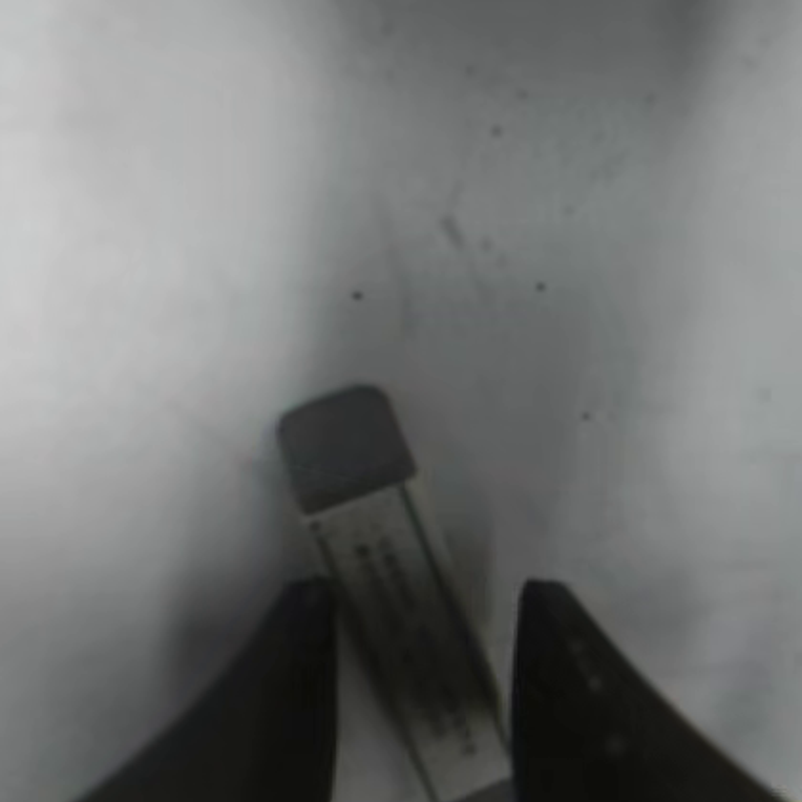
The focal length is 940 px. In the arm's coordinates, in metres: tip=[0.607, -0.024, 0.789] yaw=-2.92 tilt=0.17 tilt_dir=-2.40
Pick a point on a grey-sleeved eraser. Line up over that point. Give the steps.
Grey-sleeved eraser: at (396, 615)
Where the gripper would land: (417, 642)
Offset right in the picture ≈ -0.003 m
Offset up in the picture ≈ 0.004 m
Picture right, in the arm's axes = (cos(yaw), sin(yaw)) = (cos(-2.92), sin(-2.92)) = (-0.976, -0.220)
Picture up, in the arm's axes = (-sin(yaw), cos(yaw)) = (0.220, -0.976)
Move = offset right × picture right + offset up × picture up = -0.003 × (-0.976, -0.220) + 0.004 × (0.220, -0.976) = (0.004, -0.003) m
Target = tip + move = (0.607, -0.024) + (0.004, -0.003) = (0.611, -0.027) m
Length of the move = √(0.004² + (-0.003)²) = 0.005 m
Lined up already (within 0.02 m)? 0.005 < 0.02, so yes
